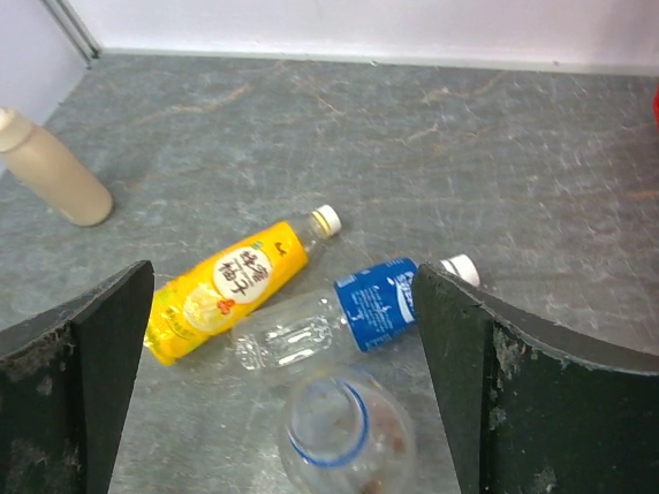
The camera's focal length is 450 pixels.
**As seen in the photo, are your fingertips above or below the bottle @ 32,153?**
below

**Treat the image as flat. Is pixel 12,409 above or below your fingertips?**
below

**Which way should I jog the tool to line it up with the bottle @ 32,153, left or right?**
left

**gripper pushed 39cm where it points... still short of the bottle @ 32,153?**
nope

